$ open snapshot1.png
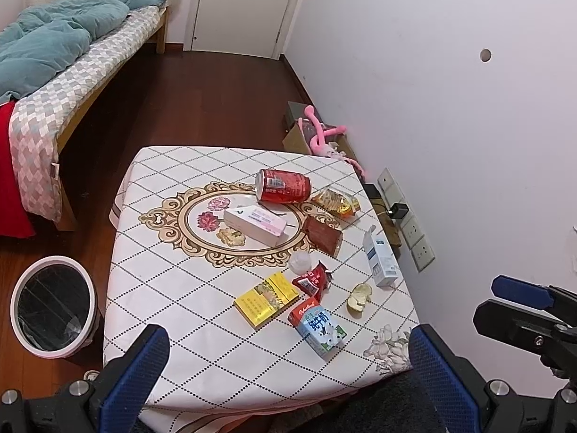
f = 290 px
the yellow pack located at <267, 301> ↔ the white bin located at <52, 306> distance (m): 0.651
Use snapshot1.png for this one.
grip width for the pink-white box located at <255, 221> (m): 0.059
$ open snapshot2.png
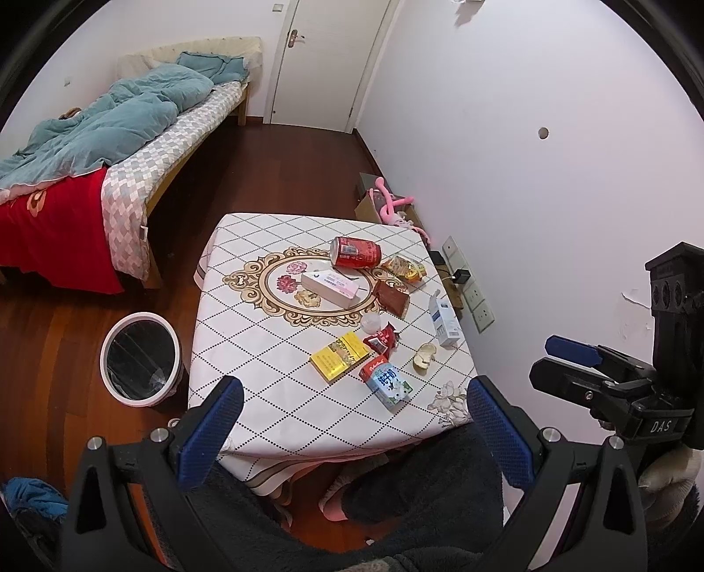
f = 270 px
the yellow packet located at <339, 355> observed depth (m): 0.469
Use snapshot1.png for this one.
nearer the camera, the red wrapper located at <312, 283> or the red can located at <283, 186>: red wrapper
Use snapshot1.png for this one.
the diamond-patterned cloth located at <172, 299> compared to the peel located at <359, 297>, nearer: diamond-patterned cloth
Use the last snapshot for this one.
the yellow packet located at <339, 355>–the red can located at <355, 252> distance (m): 0.232
